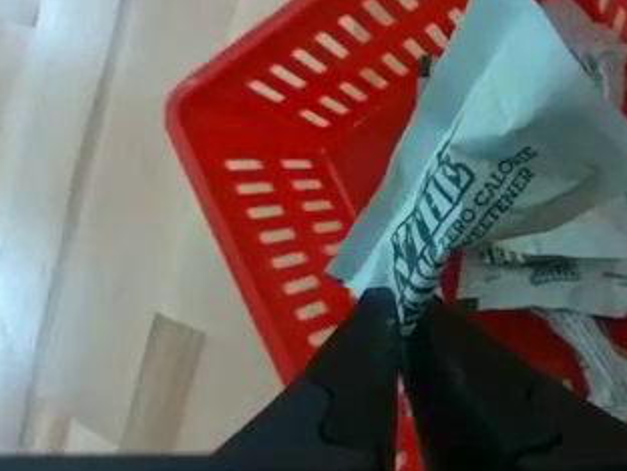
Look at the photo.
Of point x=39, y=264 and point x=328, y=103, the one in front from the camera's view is point x=328, y=103.
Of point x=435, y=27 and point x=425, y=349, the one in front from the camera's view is point x=425, y=349.
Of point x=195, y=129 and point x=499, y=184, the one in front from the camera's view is point x=499, y=184.
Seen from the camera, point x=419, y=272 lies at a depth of 9.9 centimeters.
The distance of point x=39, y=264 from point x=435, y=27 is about 17.7 centimeters.
